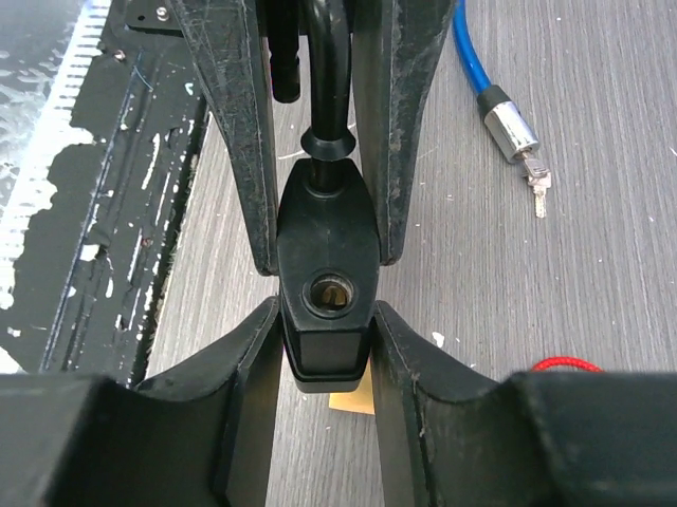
Is the separation between point (431, 237) and the camera under 0.2 m?
Answer:
No.
Is the separation between point (645, 204) and the camera under 0.6 m?
Answer:
Yes.
Is the separation between point (73, 370) and the camera under 0.6 m?
Answer:
Yes.
Is the separation between point (94, 105) and the camera under 0.7 m?
Answer:
Yes.
Is the separation between point (450, 270) and the camera under 0.4 m?
Answer:
Yes.
Is the separation between point (376, 209) and the camera under 0.2 m?
Answer:
Yes.
